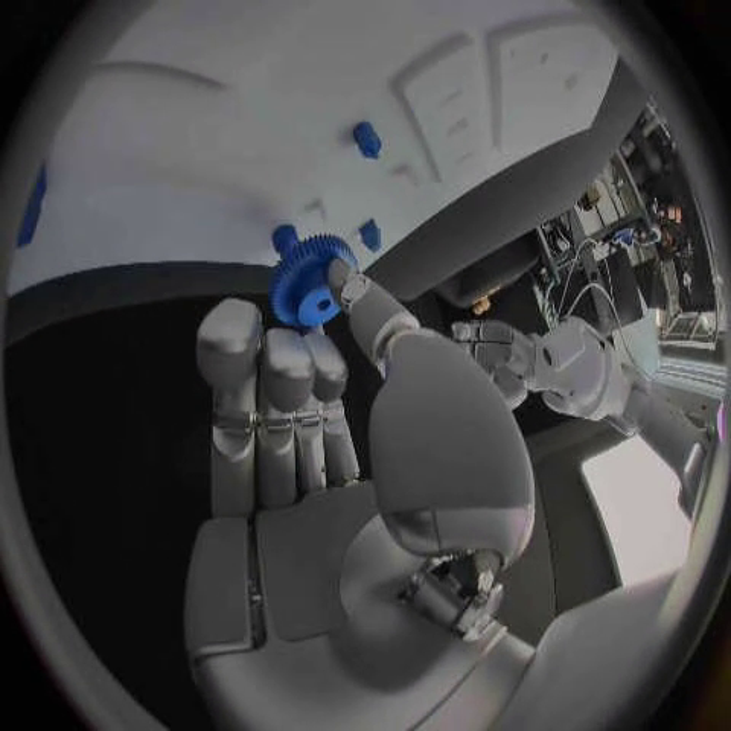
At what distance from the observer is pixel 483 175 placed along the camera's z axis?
0.17m

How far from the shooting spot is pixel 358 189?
0.15 meters

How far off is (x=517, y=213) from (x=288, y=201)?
430 millimetres

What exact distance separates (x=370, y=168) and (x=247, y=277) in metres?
0.15

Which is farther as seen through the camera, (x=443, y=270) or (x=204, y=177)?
(x=443, y=270)

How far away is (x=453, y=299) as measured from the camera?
119.1 cm

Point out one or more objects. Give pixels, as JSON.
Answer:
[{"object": "board", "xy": [198, 137]}, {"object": "gear", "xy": [311, 288]}]

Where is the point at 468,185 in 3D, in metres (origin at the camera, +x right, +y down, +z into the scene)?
(0.123, -0.165, 0.180)

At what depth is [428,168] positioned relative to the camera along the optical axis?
5.73 inches

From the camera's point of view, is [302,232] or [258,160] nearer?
[258,160]

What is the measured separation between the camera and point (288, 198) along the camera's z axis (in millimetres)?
127

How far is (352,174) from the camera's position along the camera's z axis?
0.13 meters

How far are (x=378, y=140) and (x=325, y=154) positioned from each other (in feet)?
0.12

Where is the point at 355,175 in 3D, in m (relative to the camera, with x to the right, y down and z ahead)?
(-0.003, -0.117, 0.132)

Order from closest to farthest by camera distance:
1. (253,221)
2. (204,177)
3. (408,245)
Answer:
(204,177), (253,221), (408,245)

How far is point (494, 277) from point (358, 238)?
45.65 inches

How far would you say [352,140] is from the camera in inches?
4.05

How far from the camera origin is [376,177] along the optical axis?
14.1 centimetres
